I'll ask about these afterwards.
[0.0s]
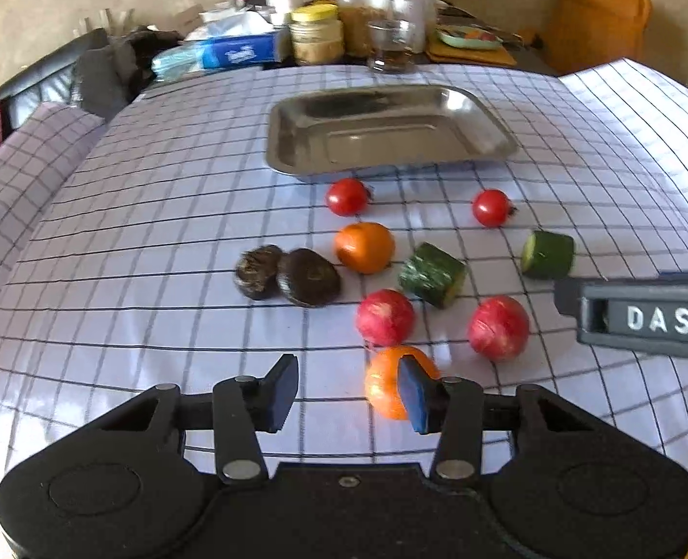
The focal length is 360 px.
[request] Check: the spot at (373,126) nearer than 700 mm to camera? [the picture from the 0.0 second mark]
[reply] Yep.
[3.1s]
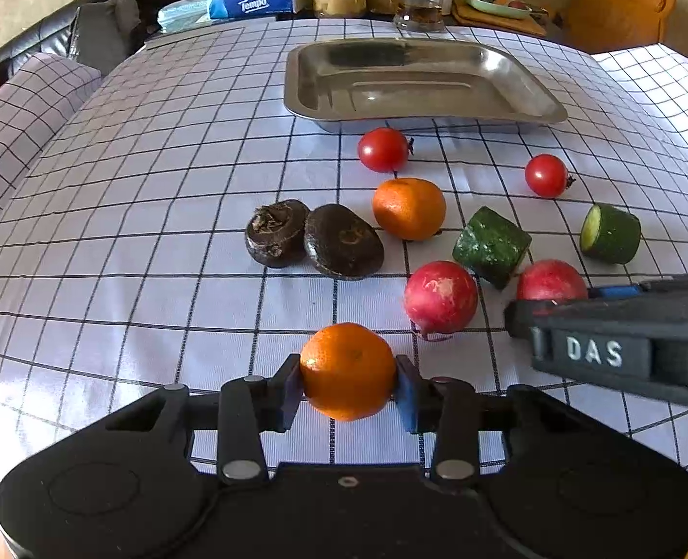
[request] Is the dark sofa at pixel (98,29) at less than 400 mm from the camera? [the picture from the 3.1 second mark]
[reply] Nope.
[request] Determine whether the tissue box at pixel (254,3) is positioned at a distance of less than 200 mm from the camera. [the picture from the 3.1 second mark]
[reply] Nope.
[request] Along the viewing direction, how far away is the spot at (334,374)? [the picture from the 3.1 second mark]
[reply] 126 mm.
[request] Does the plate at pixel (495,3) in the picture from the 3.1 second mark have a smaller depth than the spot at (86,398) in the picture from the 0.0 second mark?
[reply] Nope.
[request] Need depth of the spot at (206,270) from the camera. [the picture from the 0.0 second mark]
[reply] 285 mm.
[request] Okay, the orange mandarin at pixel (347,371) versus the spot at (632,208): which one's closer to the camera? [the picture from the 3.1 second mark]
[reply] The orange mandarin at pixel (347,371).
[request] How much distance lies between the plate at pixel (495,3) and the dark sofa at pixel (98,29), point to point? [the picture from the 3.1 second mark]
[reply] 860 mm.
